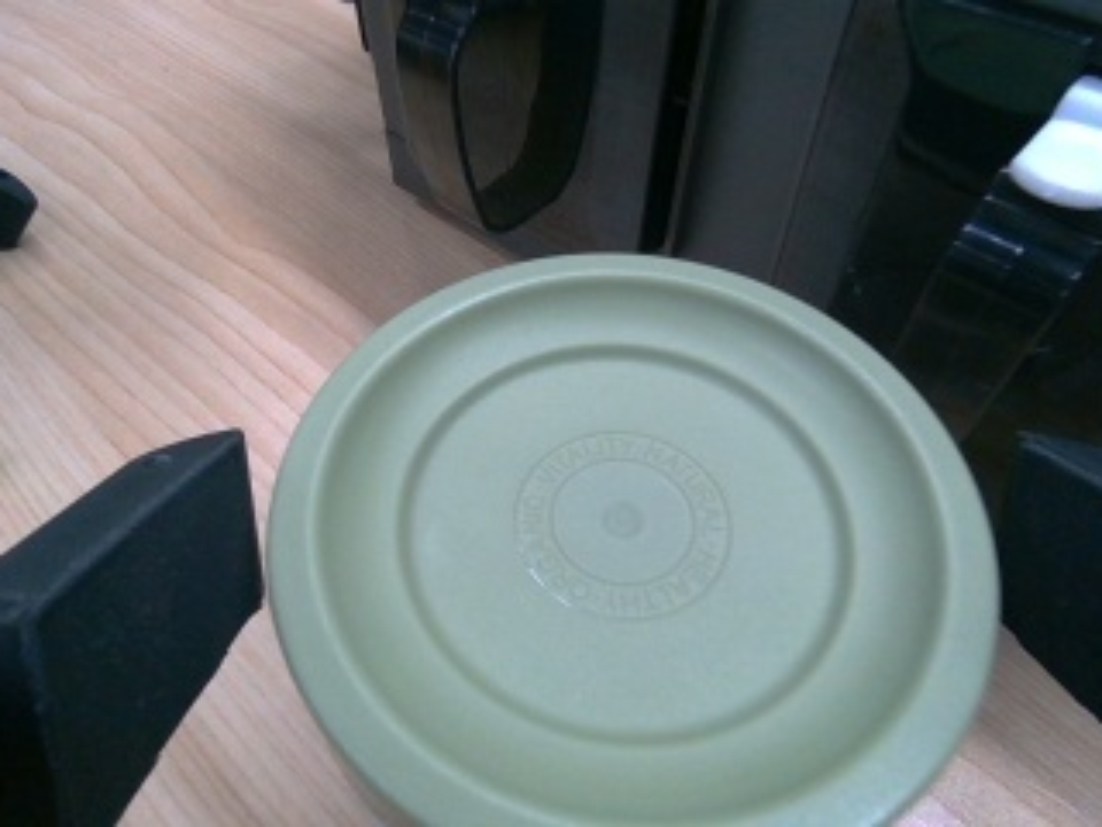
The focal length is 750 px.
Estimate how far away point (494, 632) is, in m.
0.079
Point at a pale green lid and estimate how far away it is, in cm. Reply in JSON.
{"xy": [631, 559], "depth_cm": 8.4}
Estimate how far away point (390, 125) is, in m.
0.239
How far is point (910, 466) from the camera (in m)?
0.085
